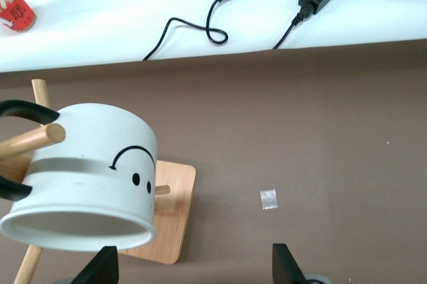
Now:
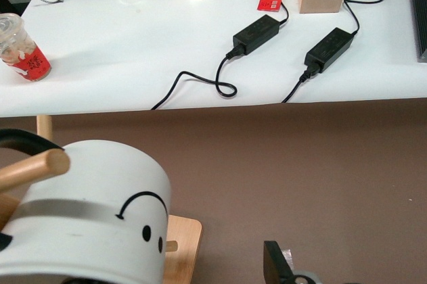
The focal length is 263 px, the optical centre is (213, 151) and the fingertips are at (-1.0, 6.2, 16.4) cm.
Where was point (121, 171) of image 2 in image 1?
[110, 130]
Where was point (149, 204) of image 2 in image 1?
[137, 156]
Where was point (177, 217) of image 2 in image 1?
[173, 163]
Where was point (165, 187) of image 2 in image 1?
[151, 141]
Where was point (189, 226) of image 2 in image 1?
[185, 171]
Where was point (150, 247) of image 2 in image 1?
[140, 189]
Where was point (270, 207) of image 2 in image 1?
[258, 153]
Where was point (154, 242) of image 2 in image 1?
[143, 185]
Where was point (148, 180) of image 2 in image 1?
[135, 136]
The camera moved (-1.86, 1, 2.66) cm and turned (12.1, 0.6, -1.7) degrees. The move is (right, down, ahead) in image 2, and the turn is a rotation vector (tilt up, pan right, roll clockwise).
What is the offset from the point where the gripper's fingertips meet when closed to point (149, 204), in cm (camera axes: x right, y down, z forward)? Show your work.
In image 1: (137, 156)
Lens distortion: small
Corrected for the turn = (137, 156) rotated by (-12.1, -0.6, 1.7) degrees = (131, 210)
Shift in x = 131 − 149 = -18 px
Pixels from centre = 131 − 213 = -82 px
Depth = (focal length × move right − pixels from centre × move ahead) / shift = (263 × (-1.86) − (-82) × 2.66) / (-18) = (-489.18 − (-218.12)) / (-18) = -271.06 / (-18) = 15.1 cm
Right of the camera = (x − centre x) × depth / focal length = (149 − 213) × 15.1 / 263 = -3.7 cm
Down from the camera = (y − centre y) × depth / focal length = (204 − 151) × 15.1 / 263 = 3.0 cm
From the fingertips = (right, down, depth) − fingertips = (-3.7, 3.0, 15.1) − (-1.0, 6.2, 16.4) = (-2.7, -3.2, -1.3) cm
If I closed now, would that point be between the fingertips? no
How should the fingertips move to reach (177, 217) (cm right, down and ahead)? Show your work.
In image 1: (173, 163)
Lens distortion: small
Corrected for the turn = (173, 163) rotated by (-12.1, -0.6, 1.7) degrees = (168, 219)
Shift in x = 168 − 177 = -9 px, too small to triangulate
Depth ≈ 40.9 cm
Right of the camera = (x − centre x) × depth / focal length = (177 − 213) × 40.9 / 263 = -5.6 cm
Down from the camera = (y − centre y) × depth / focal length = (217 − 151) × 40.9 / 263 = 10.3 cm
From the fingertips = (right, down, depth) − fingertips = (-5.6, 10.3, 40.9) − (-1.0, 6.2, 16.4) = (-4.6, 4.1, 24.5) cm
If I closed now, would that point be between the fingertips? no
